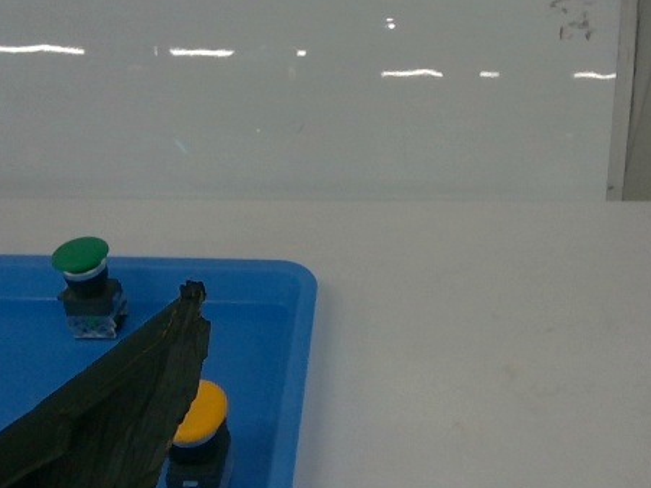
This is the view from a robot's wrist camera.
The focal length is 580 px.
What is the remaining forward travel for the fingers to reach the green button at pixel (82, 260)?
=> About 25 centimetres, forward only.
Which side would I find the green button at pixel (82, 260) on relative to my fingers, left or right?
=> Should be left.
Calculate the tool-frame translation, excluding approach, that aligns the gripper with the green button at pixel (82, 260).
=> Shift 23 centimetres to the left and 18 centimetres down.
